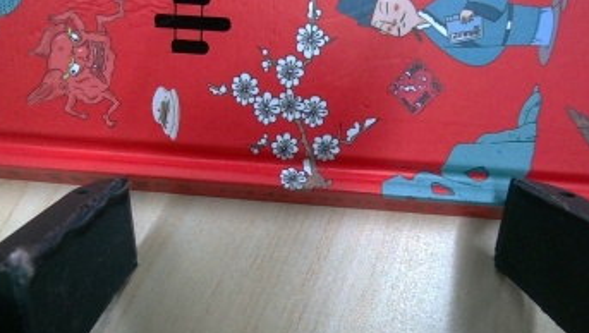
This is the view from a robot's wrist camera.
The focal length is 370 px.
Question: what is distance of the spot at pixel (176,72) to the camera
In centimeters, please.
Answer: 8.3 cm

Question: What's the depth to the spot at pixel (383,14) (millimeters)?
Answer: 79 mm

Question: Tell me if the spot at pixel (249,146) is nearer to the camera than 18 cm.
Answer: yes

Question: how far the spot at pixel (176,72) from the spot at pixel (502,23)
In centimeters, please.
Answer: 7.0 cm

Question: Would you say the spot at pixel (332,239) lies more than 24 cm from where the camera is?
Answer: no

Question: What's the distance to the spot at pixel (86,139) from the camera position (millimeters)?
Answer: 87 mm

